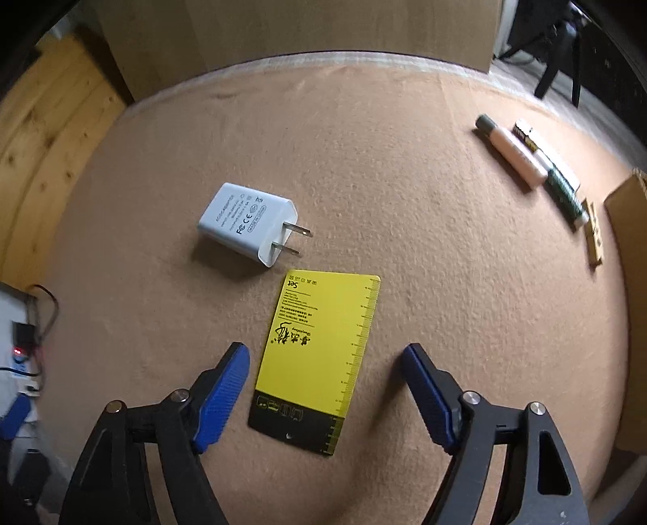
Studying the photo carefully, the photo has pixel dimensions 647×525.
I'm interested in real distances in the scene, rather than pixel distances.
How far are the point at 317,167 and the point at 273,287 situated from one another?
0.082 meters

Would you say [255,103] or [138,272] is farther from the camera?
[255,103]

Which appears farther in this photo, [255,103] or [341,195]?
[255,103]

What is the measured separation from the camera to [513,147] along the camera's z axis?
0.123m

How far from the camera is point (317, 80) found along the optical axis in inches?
7.15

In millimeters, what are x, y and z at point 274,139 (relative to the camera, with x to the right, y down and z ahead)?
(-37, -105, 163)

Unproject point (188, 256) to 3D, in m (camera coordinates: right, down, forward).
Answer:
(-0.089, -0.015, 0.146)

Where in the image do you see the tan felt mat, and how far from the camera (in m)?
(404, 202), 0.137 m

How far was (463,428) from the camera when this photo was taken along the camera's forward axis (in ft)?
0.195

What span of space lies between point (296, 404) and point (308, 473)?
0.140 feet

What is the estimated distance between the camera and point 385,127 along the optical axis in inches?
6.09

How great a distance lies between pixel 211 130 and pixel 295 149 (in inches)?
3.76

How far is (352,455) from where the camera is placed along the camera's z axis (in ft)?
0.343

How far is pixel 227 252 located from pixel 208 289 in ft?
0.082

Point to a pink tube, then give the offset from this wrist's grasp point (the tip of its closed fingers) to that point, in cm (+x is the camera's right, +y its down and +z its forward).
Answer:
[514, 156], offset (13.6, -12.6, -0.4)

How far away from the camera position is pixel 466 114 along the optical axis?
15.3cm

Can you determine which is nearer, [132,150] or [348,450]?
[348,450]

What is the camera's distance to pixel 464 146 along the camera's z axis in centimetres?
14.3

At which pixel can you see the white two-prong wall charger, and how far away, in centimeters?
[247,224], 11.9 centimeters

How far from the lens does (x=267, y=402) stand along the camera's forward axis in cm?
11.6
